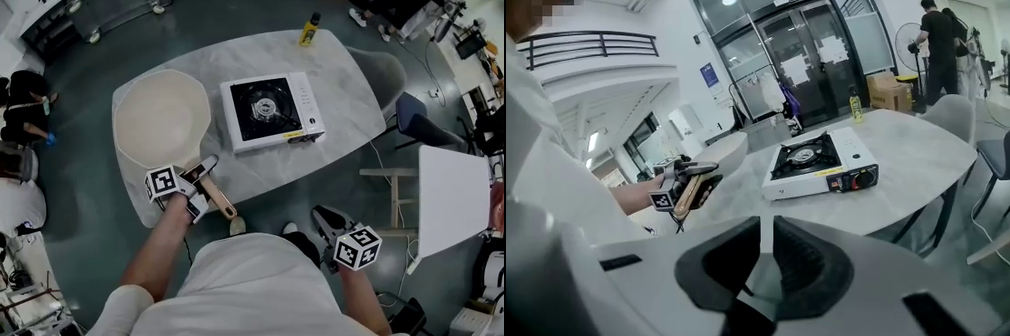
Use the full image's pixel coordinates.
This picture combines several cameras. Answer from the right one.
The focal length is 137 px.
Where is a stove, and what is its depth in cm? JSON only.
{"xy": [822, 166], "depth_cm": 36.7}
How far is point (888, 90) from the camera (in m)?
1.695
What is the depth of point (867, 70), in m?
2.228
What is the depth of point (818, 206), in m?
0.346
